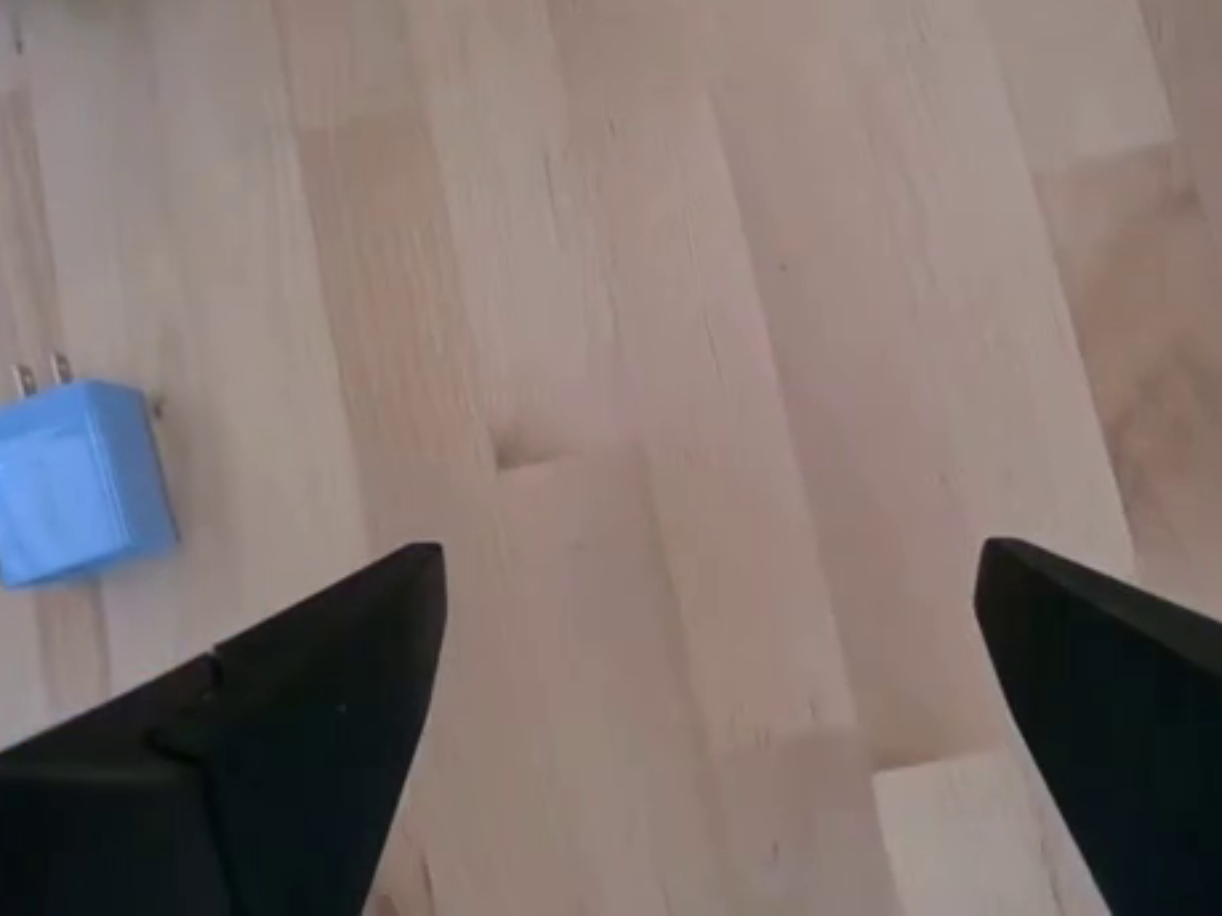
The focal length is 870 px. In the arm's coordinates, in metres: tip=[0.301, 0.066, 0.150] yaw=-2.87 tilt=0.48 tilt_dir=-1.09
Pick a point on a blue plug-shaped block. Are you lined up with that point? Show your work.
Blue plug-shaped block: pixel (62, 454)
Going straight down, the gripper lands at: (731, 548)
Gap right in the picture ≈ -0.203 m
Gap up in the picture ≈ 0.028 m
Picture right, in the arm's axes = (cos(yaw), sin(yaw)) = (cos(-2.87), sin(-2.87)) = (-0.963, -0.268)
Picture up, in the arm's axes = (-sin(yaw), cos(yaw)) = (0.268, -0.963)
Move = gap right × picture right + gap up × picture up = -0.203 × (-0.963, -0.268) + 0.028 × (0.268, -0.963) = (0.203, 0.027) m
New position = tip + move = (0.301, 0.066) + (0.203, 0.027) = (0.504, 0.093) m
Length of the move = √(0.203² + 0.027²) = 0.205 m
Lined up (within 0.02 m)? 0.205 ≥ 0.02, so no
